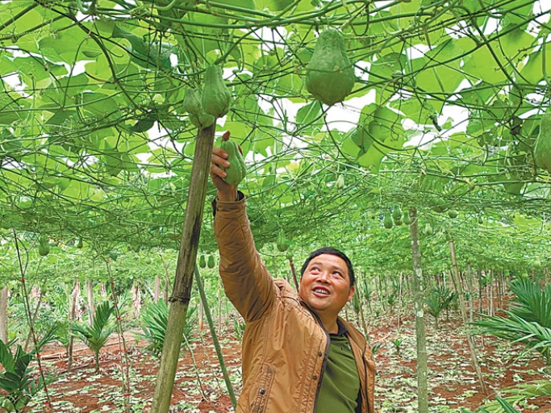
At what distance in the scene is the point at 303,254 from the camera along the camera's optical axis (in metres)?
8.40

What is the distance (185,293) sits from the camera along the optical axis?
88 centimetres

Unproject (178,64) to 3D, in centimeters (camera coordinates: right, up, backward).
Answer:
(-35, 51, -163)

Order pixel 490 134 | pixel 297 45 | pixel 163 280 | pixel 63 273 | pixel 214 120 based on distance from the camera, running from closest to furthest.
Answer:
1. pixel 214 120
2. pixel 297 45
3. pixel 490 134
4. pixel 63 273
5. pixel 163 280

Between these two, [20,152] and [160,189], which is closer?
[20,152]

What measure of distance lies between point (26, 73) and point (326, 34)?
1.73 meters

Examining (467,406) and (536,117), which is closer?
(536,117)

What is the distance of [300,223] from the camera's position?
450 cm

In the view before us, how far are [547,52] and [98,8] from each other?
1784 mm

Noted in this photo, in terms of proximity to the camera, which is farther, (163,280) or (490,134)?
(163,280)

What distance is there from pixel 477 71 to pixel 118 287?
23.5 meters

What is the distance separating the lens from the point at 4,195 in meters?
3.89

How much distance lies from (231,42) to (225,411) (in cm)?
611

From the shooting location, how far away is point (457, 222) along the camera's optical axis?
588cm

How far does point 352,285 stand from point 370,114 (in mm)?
916

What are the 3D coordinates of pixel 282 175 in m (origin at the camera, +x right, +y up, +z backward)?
(0.06, 0.26, -3.84)

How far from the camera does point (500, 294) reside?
17.4 metres

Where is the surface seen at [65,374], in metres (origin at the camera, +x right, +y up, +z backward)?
(-4.41, -3.54, -9.58)

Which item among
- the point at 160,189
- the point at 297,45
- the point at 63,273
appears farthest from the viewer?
the point at 63,273

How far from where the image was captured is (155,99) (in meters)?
2.29

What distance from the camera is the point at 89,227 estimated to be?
4.29m

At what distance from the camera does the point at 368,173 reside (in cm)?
302

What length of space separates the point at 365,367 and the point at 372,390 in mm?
109
